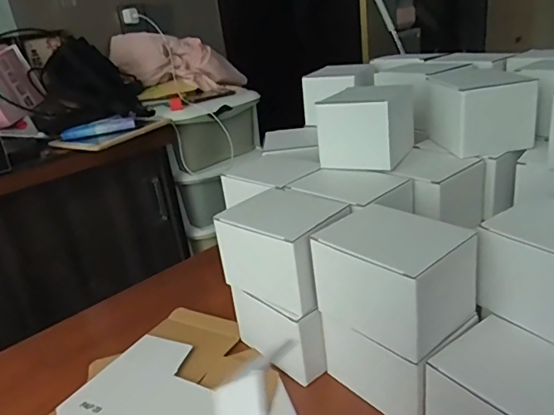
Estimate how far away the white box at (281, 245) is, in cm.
50.0
